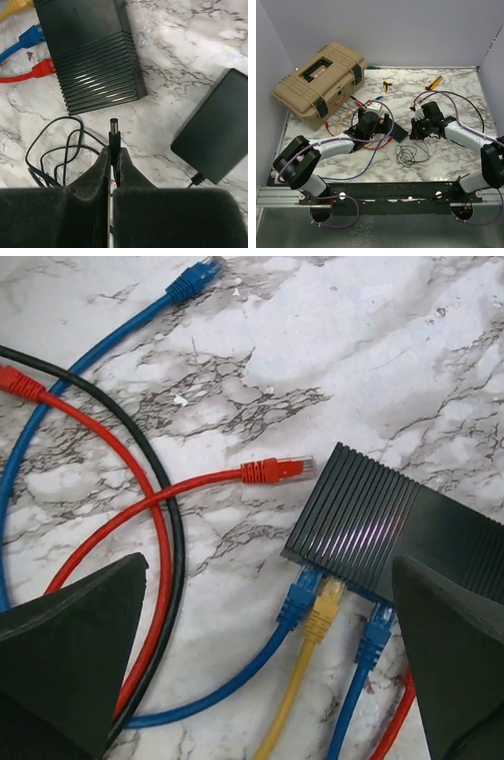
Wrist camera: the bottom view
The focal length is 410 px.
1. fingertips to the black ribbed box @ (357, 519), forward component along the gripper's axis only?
Approximately 5 centimetres
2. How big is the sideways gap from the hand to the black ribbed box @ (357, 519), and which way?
4 centimetres to the right
